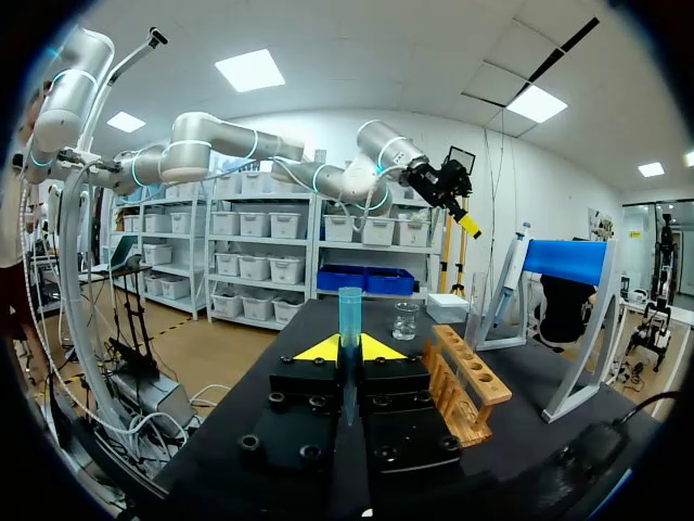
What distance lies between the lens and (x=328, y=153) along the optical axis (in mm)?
2473

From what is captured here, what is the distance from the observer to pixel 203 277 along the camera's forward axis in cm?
233.0

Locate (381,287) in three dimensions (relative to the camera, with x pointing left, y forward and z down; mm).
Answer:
(-253, 1927, 282)

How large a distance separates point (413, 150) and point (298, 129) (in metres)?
2.524

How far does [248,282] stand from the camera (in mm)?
2037

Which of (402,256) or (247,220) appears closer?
(247,220)

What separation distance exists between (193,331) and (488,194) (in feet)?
11.993

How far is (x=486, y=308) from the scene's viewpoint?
244.5 centimetres

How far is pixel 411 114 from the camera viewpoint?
239.2 centimetres

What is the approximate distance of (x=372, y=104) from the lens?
2312 mm

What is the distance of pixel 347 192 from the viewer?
511mm

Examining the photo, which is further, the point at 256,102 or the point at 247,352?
the point at 256,102

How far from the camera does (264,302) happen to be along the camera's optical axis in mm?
2090

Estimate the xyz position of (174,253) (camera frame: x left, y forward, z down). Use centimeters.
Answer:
(254.6, 256.2, -0.7)

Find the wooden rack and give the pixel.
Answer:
(465, 391)

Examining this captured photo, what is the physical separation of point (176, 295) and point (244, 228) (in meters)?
1.397

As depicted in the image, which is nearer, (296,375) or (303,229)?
(296,375)

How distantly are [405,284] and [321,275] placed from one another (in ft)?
2.374
